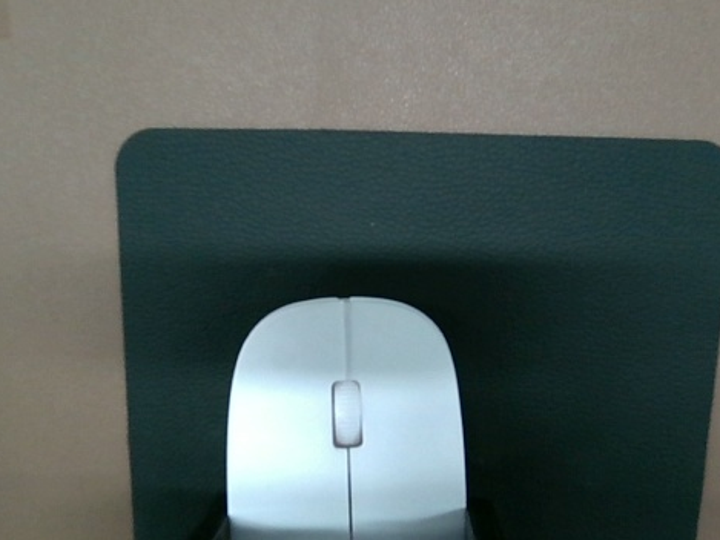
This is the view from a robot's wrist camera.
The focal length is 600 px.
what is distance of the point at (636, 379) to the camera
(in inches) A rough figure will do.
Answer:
6 in
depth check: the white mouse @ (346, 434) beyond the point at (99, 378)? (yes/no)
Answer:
no
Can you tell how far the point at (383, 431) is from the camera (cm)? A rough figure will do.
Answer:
14 cm
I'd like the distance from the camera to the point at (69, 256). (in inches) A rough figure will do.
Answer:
6 in
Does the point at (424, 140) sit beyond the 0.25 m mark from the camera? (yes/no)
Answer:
no
